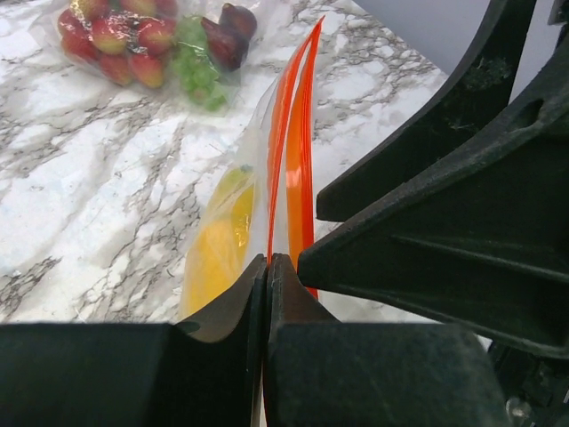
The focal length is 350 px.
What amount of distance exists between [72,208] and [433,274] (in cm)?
36.2

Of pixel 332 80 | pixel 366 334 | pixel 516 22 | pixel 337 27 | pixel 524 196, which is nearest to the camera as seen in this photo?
pixel 366 334

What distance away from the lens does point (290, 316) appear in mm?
80

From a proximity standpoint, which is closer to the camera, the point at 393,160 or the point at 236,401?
the point at 236,401

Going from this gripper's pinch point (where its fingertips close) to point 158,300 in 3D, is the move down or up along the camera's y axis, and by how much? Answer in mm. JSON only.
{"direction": "down", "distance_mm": 60}

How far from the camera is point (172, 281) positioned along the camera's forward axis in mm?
342

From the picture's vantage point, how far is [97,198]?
36.1 centimetres

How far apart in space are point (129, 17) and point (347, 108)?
0.910 ft

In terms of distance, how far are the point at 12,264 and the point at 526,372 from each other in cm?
52.2

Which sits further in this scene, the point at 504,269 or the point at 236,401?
the point at 504,269

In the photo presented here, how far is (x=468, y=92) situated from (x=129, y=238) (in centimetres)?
32.3

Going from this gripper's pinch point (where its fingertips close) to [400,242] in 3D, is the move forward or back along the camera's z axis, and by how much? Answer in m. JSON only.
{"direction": "back", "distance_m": 0.044}

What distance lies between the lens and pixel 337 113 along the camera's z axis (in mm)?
461

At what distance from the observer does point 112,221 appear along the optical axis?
355 mm

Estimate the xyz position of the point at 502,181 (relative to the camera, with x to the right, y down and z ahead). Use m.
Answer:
(0.056, -0.010, 0.089)

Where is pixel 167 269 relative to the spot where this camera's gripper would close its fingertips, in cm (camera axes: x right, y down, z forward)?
(-11.2, 3.3, 19.7)

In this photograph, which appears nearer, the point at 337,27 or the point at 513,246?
the point at 513,246

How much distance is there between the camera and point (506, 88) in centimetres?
13.7

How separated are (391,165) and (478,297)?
71 millimetres

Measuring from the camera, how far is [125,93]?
16.41 inches

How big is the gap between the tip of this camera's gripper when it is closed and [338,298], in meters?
0.23

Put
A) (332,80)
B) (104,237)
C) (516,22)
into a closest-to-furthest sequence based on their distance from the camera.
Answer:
(516,22), (104,237), (332,80)

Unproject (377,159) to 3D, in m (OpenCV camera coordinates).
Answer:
(0.040, -0.026, 0.157)

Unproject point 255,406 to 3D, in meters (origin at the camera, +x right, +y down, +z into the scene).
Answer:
(-0.007, 0.042, 0.077)

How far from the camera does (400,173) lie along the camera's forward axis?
0.16 m

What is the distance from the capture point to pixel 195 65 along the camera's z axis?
391 millimetres
